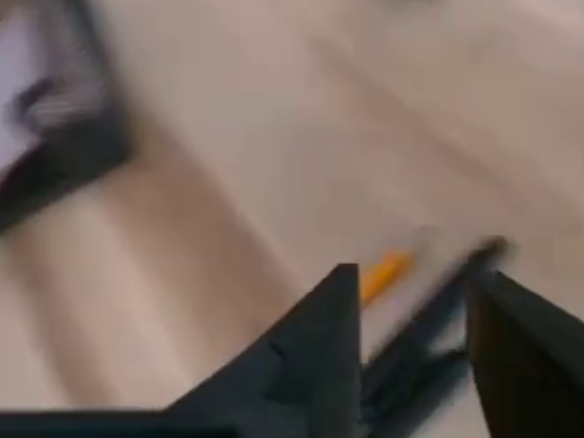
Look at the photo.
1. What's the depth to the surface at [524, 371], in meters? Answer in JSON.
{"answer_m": 0.073}
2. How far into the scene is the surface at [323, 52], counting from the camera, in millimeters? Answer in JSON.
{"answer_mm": 233}
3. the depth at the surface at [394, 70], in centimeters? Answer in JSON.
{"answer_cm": 21.8}
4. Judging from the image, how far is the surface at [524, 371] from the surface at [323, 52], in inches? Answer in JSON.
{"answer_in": 7.2}
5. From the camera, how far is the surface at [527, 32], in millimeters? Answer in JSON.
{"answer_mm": 203}
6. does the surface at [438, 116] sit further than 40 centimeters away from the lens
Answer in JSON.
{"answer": false}
